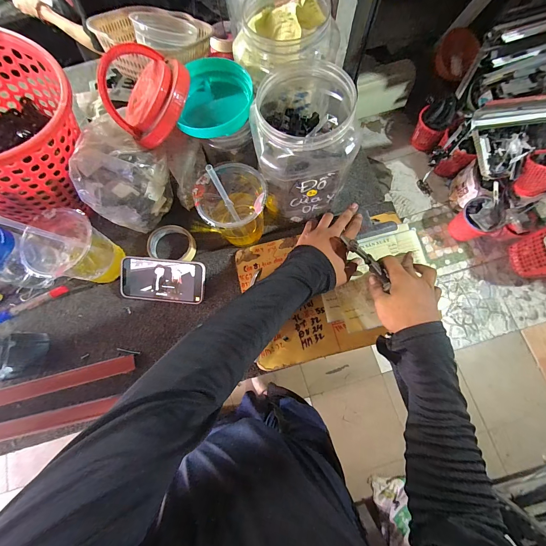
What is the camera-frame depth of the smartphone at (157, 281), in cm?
51.7
